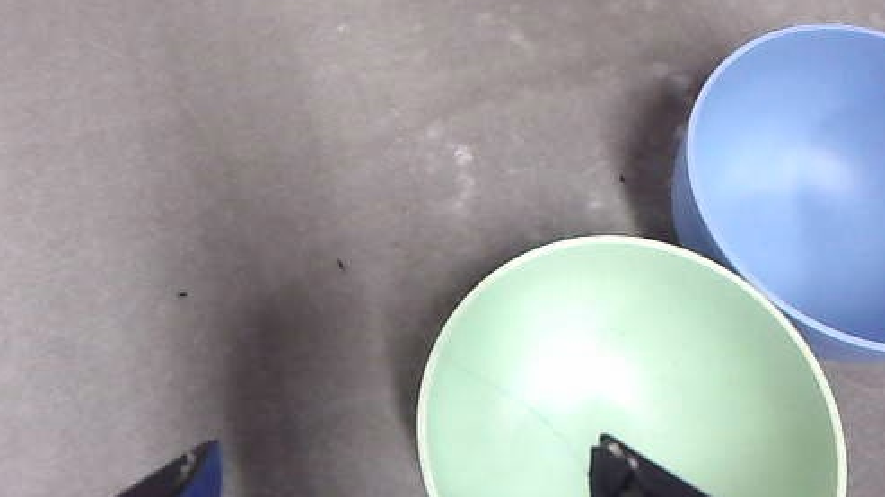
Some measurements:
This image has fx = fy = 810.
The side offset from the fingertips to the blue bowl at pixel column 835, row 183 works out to 21.0cm to the right.
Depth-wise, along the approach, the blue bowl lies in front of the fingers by 28.3cm.
